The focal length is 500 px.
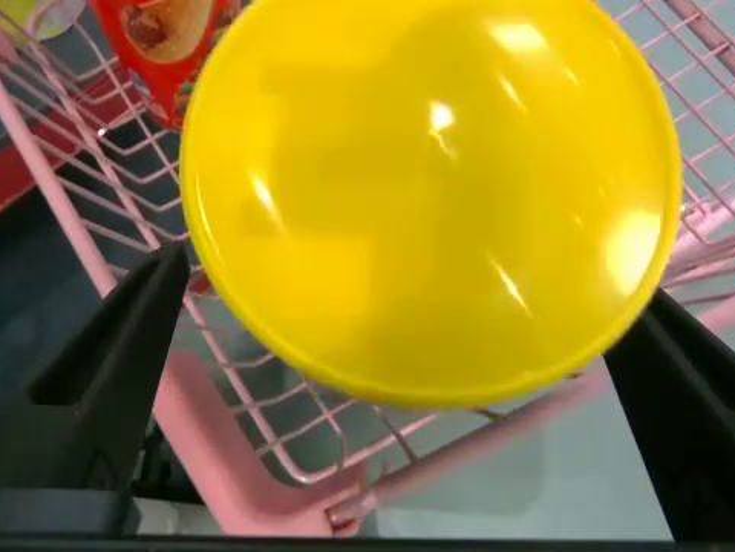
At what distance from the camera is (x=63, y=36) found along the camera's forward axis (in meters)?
0.40

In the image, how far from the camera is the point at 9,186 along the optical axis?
42.8 centimetres

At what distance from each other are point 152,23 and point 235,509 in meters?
0.18

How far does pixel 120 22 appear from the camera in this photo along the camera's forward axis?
197 millimetres

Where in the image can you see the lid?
[434, 200]

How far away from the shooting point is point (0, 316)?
2.619 feet

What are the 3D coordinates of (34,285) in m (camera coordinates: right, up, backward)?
(-0.550, -0.017, -0.797)

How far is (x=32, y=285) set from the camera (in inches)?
31.41

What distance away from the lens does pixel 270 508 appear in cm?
15.4

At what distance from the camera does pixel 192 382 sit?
163mm

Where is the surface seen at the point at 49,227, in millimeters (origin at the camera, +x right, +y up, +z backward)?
(-525, 78, -799)

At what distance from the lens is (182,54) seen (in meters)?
0.22

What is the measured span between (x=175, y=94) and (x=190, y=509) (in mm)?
573
